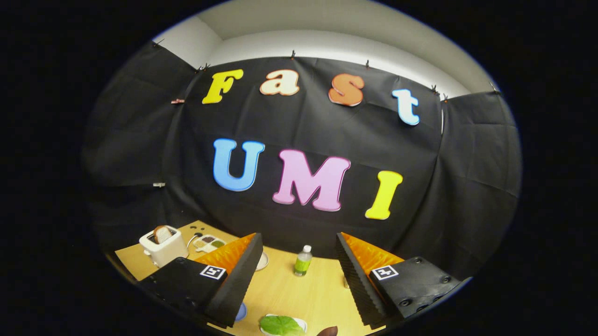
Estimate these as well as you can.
Operator: How far back from the lens is the surface at column 351, row 92? No need to be exact.
Robot: 73cm
Operator: is the surface at column 183, row 115 further away than 40cm from cam
Robot: yes
Operator: Guess how far the white divided dish at column 209, row 242 is from the lens. No need to be exact.
Robot: 64cm
